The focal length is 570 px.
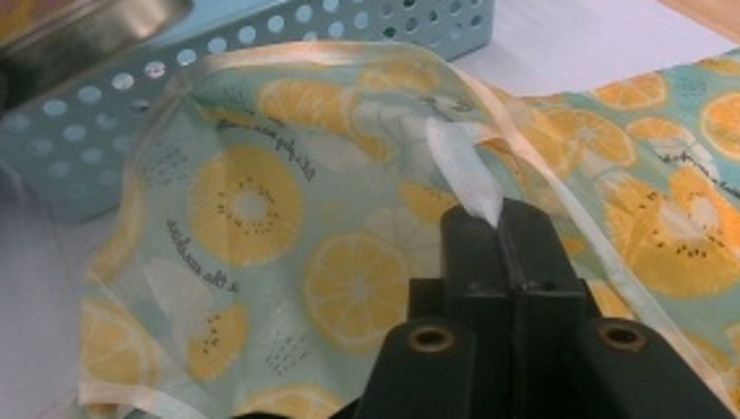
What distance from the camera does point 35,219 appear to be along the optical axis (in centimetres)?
32.5

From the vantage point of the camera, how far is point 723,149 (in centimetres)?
26.9

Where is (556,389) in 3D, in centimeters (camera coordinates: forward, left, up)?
(7.8, -2.7, -2.6)

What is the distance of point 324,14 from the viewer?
0.29m

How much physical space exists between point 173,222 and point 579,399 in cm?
16.6

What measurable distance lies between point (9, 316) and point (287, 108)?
0.20 meters

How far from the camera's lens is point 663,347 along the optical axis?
0.07 meters

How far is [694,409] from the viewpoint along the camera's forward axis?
5.5cm

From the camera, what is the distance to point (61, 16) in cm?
15.5

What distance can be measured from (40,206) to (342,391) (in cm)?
22.1

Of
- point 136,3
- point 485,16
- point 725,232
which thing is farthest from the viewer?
point 485,16

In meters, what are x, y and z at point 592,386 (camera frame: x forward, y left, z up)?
(0.063, -0.026, -0.021)

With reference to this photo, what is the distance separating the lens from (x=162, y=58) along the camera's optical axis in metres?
0.27

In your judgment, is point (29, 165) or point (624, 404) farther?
point (29, 165)

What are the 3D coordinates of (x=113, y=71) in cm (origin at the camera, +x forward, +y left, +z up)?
(26.5, 11.2, 6.1)

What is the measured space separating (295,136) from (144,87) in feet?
0.43

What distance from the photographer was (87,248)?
307 mm

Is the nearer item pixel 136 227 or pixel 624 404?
pixel 624 404

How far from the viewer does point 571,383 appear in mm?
73

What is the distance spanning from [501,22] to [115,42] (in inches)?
10.99

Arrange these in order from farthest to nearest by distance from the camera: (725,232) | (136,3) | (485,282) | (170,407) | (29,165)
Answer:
(29,165) > (725,232) > (170,407) > (136,3) > (485,282)

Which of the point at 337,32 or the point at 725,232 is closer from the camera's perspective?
the point at 725,232

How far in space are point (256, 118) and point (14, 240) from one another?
0.20m
